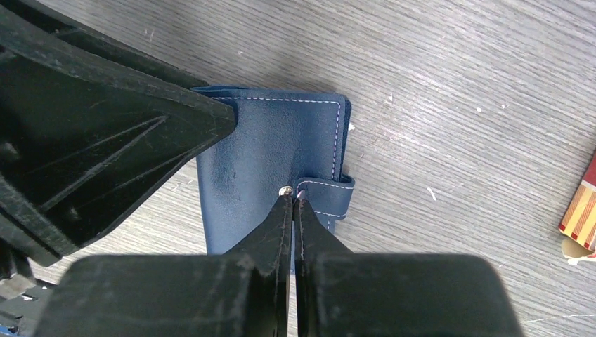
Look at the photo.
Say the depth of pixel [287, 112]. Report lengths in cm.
14.0
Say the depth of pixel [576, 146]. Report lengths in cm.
15.7
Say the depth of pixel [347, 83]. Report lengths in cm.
15.0
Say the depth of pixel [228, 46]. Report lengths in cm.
14.6
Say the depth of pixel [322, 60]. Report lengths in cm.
14.6
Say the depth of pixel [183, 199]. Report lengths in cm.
18.3
